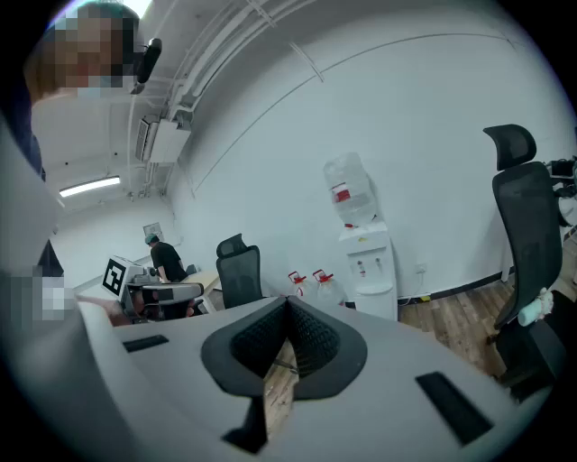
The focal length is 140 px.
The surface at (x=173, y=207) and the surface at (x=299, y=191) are 3.57 m apart.
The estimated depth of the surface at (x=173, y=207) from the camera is 2.93 m.
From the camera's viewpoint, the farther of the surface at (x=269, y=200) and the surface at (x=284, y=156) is the surface at (x=269, y=200).
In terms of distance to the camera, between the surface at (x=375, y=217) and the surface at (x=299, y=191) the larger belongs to the surface at (x=299, y=191).
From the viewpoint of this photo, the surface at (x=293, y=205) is 1.26 m away.
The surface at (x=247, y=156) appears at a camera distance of 1.37 m.
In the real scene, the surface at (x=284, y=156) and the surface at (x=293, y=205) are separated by 0.46 m, point to point.
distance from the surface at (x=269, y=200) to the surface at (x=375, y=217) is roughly 0.99 m
